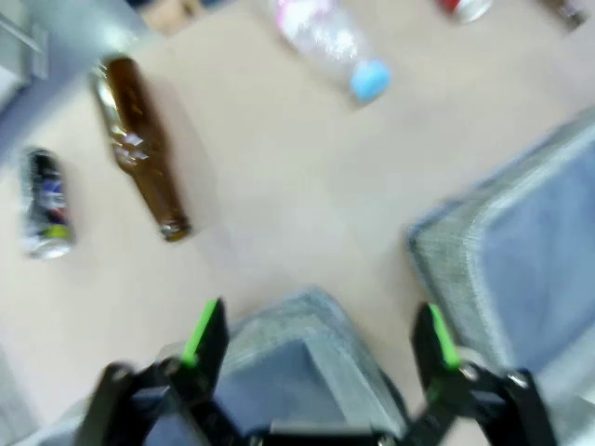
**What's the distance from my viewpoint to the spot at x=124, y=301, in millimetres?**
around 247 millimetres

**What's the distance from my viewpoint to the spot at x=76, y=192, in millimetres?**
around 274 millimetres

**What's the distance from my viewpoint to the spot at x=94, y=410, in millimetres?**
around 73 millimetres

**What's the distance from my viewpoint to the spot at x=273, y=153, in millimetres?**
around 269 millimetres

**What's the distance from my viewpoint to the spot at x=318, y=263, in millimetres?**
around 251 millimetres

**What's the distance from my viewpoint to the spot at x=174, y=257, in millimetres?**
around 258 millimetres

